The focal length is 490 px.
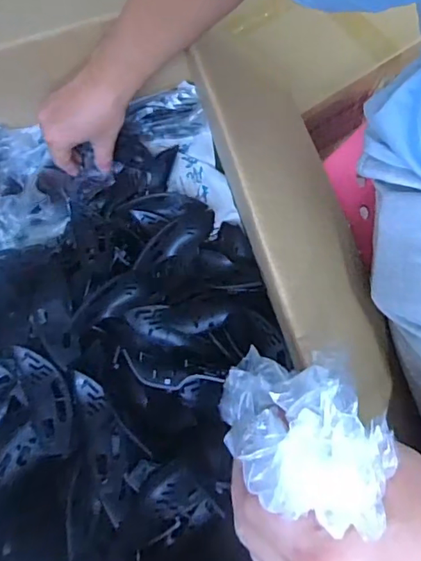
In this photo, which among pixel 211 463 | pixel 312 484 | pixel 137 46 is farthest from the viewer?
pixel 211 463

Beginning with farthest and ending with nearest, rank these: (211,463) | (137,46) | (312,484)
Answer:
(211,463), (137,46), (312,484)

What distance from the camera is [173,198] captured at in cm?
54.3

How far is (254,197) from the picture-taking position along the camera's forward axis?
394 mm

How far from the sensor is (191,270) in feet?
1.686

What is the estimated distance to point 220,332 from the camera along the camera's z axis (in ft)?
1.602

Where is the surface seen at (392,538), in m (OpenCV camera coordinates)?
(0.087, 0.115, 0.267)

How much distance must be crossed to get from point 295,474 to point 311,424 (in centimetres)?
2.4

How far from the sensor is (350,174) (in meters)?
0.608

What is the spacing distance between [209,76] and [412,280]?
245mm

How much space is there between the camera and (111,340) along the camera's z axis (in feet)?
1.617

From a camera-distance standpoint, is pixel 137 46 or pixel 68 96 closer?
pixel 137 46

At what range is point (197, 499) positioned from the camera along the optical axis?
464mm

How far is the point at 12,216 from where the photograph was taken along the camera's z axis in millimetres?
540

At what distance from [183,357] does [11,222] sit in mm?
236

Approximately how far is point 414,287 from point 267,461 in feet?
0.646

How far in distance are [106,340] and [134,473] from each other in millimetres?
111

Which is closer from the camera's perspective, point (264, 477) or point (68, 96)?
point (264, 477)

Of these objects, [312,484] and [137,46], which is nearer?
[312,484]

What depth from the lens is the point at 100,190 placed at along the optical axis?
0.565 m

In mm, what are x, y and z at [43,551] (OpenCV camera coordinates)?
(-144, 223, 519)

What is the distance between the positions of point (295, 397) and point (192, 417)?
216mm

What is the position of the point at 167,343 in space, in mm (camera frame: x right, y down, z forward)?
(-38, 50, 488)
